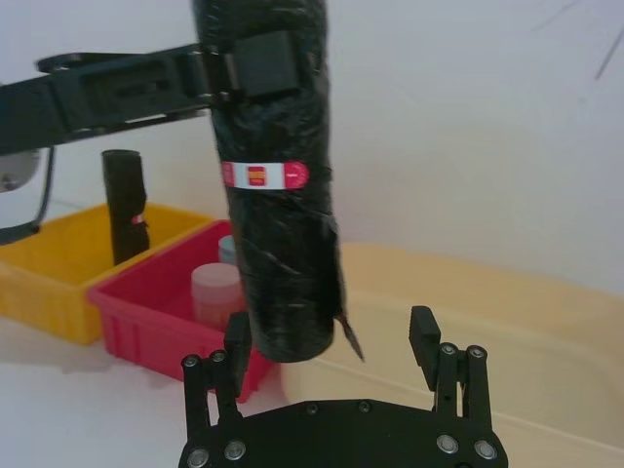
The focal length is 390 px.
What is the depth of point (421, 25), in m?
0.464
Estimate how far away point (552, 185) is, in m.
0.478
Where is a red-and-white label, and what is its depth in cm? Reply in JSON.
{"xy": [269, 175], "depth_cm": 14.1}
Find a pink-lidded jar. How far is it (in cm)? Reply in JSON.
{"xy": [217, 288], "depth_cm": 36.7}
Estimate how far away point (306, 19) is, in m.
0.126
